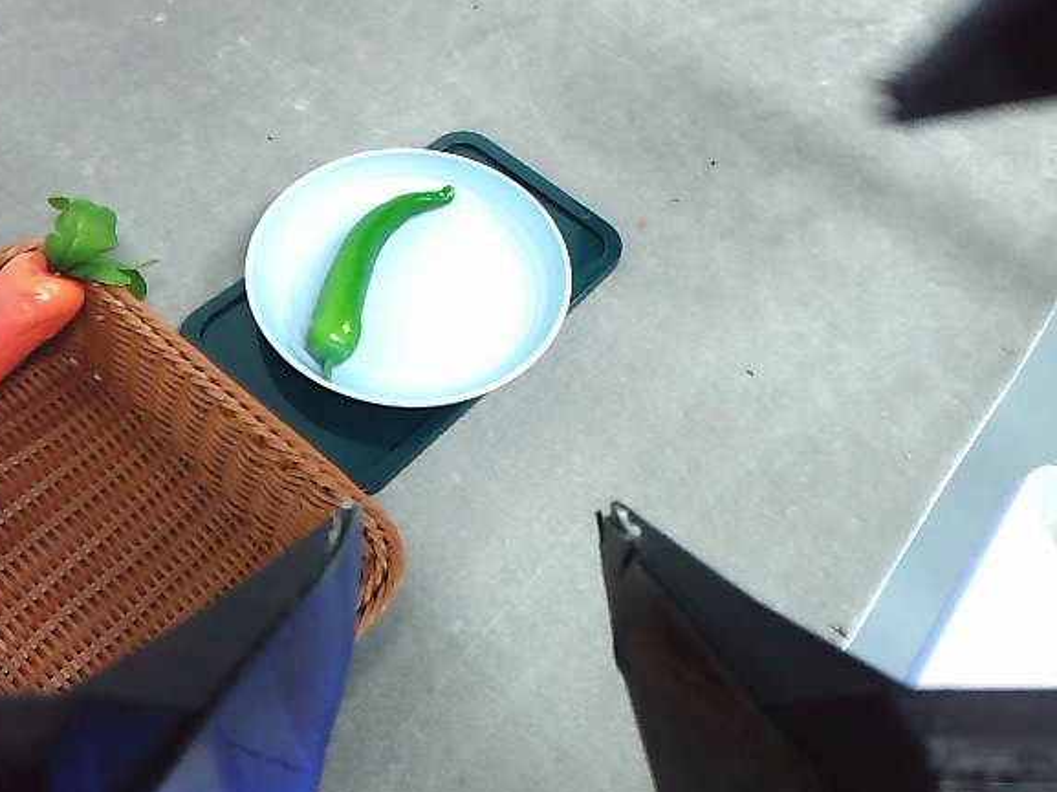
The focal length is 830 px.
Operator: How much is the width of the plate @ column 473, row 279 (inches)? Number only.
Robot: 7.8
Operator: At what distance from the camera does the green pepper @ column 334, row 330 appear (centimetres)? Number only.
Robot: 48.2
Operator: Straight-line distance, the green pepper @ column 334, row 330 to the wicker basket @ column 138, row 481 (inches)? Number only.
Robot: 5.2
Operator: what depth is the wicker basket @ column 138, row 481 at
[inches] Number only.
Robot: 17.3
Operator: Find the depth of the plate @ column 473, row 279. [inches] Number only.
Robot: 21.4
